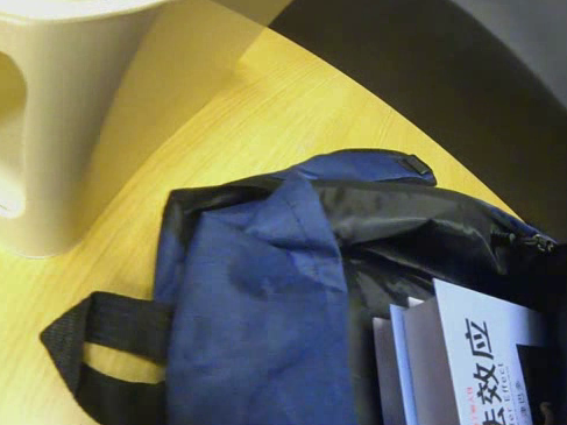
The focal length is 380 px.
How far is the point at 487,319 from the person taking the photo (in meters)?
0.152

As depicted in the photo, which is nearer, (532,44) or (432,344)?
(432,344)

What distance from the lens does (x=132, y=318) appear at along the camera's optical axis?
0.148 meters

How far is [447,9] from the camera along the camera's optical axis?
325 millimetres

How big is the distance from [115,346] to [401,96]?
42.5 centimetres

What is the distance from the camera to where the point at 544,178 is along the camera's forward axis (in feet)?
1.378

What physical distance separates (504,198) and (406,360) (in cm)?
43.8

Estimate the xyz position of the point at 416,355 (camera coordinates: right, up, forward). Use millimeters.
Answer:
(57, -73, 145)

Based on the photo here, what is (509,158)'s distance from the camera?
0.427 metres

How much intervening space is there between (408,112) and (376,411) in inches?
15.91

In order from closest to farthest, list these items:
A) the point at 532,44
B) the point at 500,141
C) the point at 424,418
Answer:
the point at 424,418
the point at 532,44
the point at 500,141

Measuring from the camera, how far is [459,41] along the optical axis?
34.9 centimetres

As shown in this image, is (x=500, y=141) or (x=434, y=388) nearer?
(x=434, y=388)

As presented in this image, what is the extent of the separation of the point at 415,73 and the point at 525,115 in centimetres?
15.0

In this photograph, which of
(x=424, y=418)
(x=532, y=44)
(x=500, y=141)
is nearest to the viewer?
(x=424, y=418)

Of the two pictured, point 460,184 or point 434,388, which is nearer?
point 434,388

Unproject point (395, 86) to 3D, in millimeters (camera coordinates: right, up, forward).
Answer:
(123, 183, 424)

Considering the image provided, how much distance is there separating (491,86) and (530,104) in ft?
0.179

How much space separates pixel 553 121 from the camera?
0.360 metres

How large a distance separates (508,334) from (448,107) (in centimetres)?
35.7

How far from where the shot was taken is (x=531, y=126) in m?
0.380

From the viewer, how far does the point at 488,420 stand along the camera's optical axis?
0.377ft

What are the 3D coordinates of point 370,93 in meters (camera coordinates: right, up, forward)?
(0.098, 0.177, 0.448)
